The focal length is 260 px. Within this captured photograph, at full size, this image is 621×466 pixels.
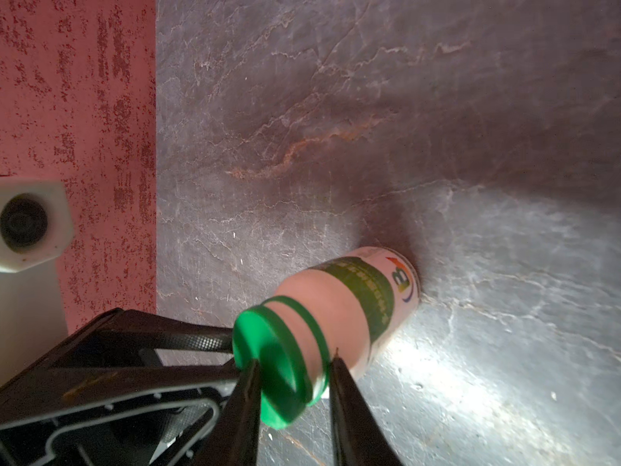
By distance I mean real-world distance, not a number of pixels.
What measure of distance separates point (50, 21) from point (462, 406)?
1.938ft

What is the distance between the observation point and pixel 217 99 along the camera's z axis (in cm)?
28.2

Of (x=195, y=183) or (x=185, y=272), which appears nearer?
(x=195, y=183)

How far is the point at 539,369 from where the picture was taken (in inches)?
5.34

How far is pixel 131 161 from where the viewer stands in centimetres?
44.3

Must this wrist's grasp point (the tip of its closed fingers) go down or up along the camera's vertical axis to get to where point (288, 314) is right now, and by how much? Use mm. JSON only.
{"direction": "up", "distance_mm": 20}

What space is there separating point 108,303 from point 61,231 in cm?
49.0

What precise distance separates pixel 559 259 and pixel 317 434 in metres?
0.224

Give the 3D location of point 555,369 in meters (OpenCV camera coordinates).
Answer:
(0.113, 0.059, 0.132)

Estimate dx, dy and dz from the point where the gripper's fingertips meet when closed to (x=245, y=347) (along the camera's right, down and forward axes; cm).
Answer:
(-1.7, -0.7, 0.5)

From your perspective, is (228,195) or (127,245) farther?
(127,245)

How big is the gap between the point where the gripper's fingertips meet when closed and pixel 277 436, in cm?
24.5

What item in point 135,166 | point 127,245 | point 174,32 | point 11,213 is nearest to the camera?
point 11,213

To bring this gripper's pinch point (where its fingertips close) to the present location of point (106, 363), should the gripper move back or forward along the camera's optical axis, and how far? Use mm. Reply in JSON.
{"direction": "forward", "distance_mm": 29}

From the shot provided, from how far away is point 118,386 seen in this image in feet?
0.296

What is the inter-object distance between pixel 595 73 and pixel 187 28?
37.2 centimetres

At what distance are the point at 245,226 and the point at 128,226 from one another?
33.8cm

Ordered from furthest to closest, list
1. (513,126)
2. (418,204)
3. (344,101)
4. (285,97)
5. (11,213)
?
1. (285,97)
2. (344,101)
3. (418,204)
4. (513,126)
5. (11,213)

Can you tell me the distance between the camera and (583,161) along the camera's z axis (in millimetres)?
117

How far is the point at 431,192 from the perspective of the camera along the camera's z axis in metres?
0.156

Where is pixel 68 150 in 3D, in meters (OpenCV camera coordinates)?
(-0.374, -0.119, 0.374)

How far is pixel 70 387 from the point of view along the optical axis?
0.090 metres

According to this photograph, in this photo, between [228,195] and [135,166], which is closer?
[228,195]

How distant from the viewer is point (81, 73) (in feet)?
1.181

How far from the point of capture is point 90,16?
35.0 centimetres

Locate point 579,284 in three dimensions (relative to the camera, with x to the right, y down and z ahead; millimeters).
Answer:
(116, 21, 123)

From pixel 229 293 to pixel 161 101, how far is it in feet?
0.951
